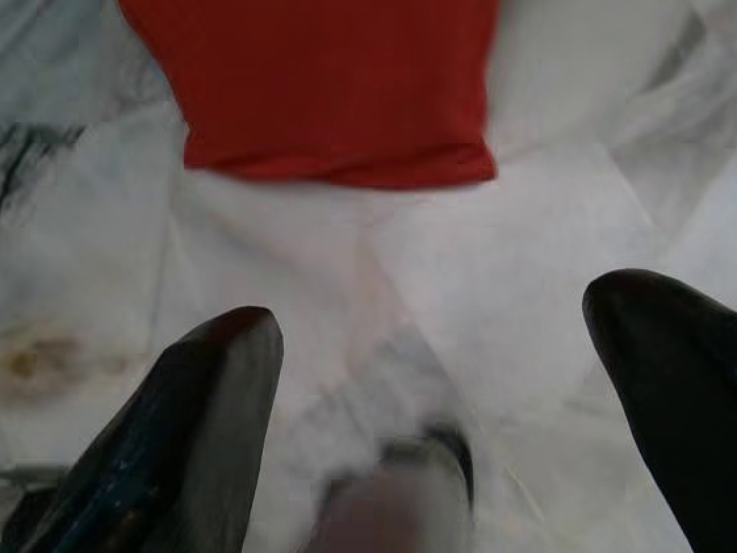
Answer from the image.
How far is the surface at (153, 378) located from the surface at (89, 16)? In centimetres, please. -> 92.1
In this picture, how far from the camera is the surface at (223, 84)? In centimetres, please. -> 51.4
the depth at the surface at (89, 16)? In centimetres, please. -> 79.8
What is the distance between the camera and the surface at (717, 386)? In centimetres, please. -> 6.5
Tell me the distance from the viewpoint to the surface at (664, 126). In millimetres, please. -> 596
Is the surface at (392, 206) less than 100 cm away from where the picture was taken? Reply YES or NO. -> YES
